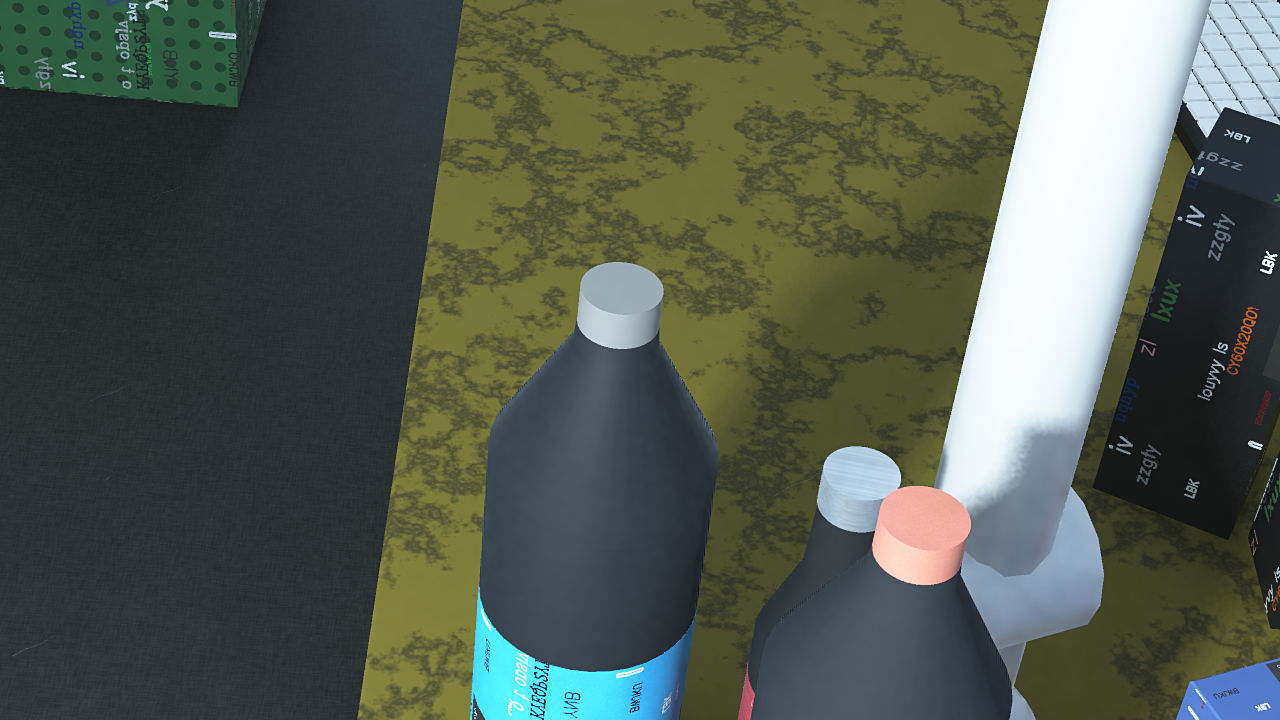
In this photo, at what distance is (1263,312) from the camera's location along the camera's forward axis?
113.0 cm

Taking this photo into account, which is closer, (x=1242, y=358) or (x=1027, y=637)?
(x=1027, y=637)

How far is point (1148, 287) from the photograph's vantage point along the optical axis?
4.522 feet

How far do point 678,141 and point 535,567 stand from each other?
2.013 ft

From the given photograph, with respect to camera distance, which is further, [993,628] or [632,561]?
[993,628]

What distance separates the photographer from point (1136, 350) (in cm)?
117.7

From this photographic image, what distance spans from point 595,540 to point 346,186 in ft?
5.202

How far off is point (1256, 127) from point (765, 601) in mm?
335

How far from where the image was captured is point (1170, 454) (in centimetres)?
120.4

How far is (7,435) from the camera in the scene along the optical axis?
2075 millimetres

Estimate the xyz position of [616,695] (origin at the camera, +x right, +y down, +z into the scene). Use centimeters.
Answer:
(-0.9, 13.2, 91.6)

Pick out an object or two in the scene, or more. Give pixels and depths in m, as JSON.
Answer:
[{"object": "box", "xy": [1207, 341], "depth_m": 1.154}]

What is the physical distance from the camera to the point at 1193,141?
147.7 cm

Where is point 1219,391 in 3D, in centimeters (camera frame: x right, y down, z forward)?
(29.0, 1.6, 116.8)

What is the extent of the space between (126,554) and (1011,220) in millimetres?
1273

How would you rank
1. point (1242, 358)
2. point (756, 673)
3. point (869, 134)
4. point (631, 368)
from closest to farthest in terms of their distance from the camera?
point (631, 368) → point (756, 673) → point (1242, 358) → point (869, 134)

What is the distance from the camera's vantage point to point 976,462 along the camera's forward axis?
0.929m

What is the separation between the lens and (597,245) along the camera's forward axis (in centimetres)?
136.1
